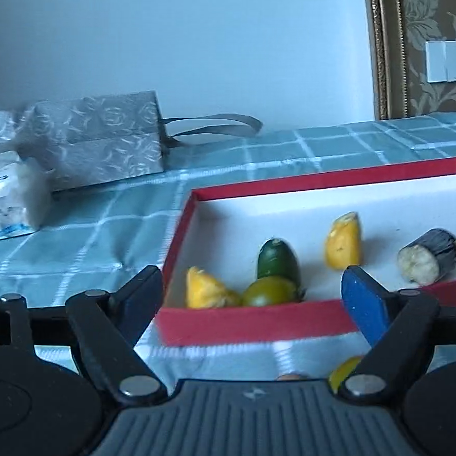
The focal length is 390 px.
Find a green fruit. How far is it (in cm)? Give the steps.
Pixel: (276, 259)
Edges: (258, 256), (298, 264)
Size in the image = √((298 - 258)² + (264 - 256)²) = 41 px
True size ≈ 2.8 cm
Depth = focal length · true size / size in the image = 390 · 2.8 / 41 = 26.6 cm
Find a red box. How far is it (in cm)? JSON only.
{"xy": [224, 224], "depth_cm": 37.7}
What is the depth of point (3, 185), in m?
0.376
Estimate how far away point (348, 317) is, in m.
0.214
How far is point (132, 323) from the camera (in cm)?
10.9
